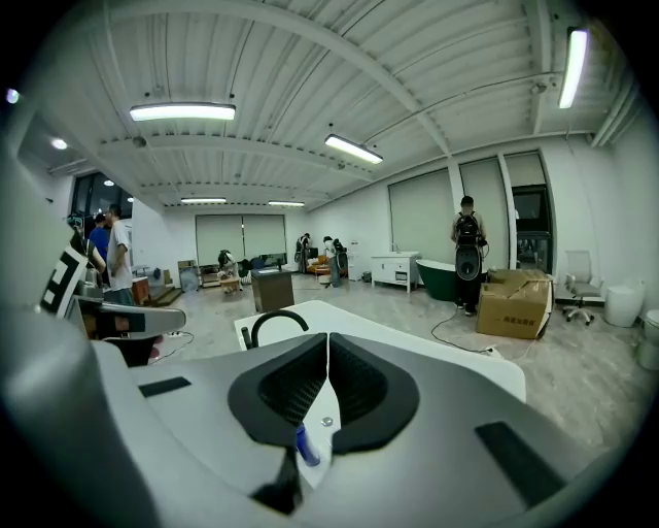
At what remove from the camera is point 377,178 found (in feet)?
11.659

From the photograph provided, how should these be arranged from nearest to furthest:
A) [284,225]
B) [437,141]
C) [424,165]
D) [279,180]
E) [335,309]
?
[335,309]
[437,141]
[424,165]
[279,180]
[284,225]

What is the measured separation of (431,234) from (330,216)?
11.574 feet

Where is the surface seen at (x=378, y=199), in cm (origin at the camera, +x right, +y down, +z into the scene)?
(128.8, -165.4, 390.9)

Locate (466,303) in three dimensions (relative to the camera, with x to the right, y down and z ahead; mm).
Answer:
(2081, 650, 1871)

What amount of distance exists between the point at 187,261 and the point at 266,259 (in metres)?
2.751

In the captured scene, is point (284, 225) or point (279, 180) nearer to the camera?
point (279, 180)

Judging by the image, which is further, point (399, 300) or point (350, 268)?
point (350, 268)

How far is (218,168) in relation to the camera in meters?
2.568

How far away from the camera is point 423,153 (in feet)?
8.315

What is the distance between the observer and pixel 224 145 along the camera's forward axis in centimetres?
174.5

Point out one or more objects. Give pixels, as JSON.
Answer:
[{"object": "bottle", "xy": [306, 446]}]

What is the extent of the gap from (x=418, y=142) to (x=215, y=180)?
178.47 inches

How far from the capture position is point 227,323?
2.079 meters

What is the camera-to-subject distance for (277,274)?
2015 mm

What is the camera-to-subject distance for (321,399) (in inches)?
16.17

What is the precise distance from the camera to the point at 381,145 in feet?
8.090

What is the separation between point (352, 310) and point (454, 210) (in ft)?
9.158
